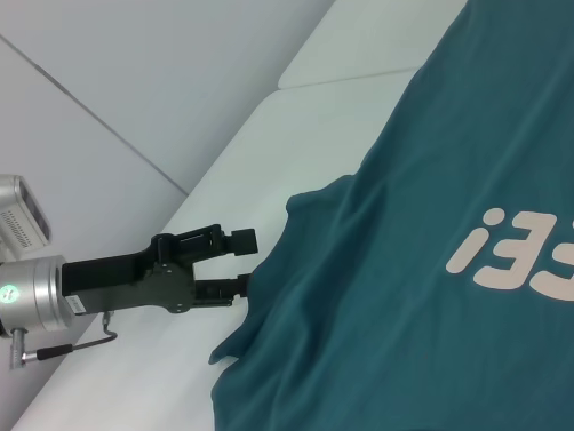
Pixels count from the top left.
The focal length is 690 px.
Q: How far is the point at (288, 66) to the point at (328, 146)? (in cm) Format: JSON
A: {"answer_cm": 25.7}
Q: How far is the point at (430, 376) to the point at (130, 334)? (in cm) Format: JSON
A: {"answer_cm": 41.2}
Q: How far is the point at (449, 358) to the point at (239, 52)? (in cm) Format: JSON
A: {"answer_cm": 61.3}
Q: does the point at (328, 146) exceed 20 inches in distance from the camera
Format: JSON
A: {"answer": true}
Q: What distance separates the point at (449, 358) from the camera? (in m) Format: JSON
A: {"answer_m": 0.385}
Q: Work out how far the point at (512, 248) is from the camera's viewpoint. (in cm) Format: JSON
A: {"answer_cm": 40.5}
